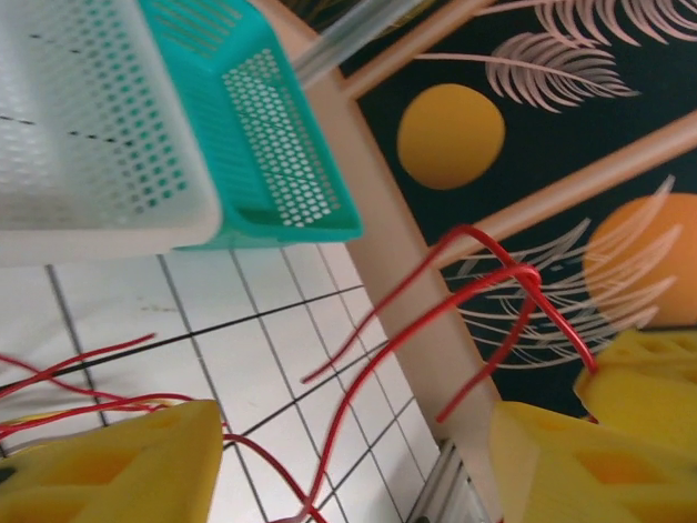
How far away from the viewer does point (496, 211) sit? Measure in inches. It's 28.5 in away.
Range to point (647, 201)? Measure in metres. About 0.633 m.
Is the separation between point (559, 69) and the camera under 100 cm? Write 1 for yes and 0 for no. 1
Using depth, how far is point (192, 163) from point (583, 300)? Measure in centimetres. Estimated: 60.8 cm.
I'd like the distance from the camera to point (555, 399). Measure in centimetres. I'd estimate 69.9 cm.
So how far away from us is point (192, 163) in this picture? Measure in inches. 12.9 in or so.
